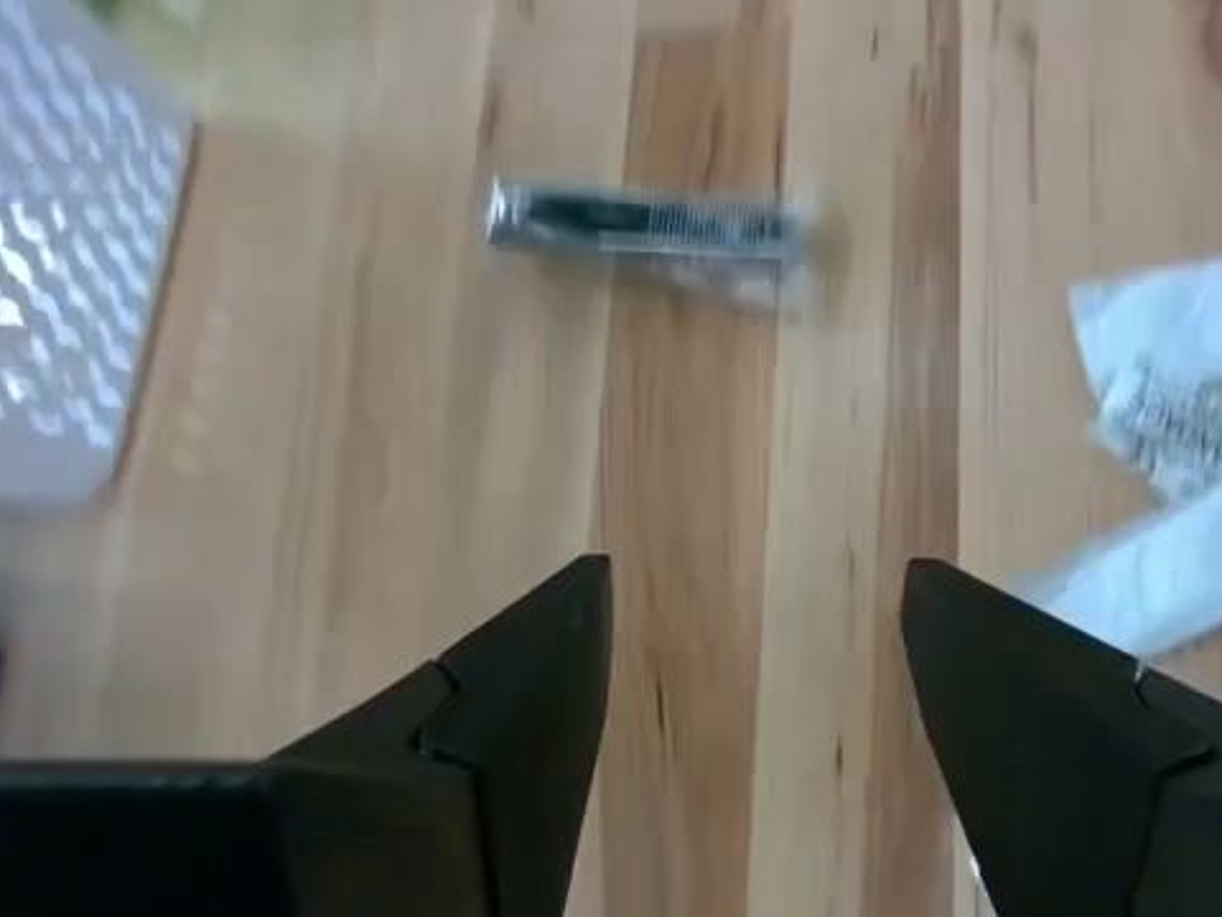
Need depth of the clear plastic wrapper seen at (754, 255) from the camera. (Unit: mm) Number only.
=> 205
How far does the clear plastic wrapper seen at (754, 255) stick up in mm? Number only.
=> 16
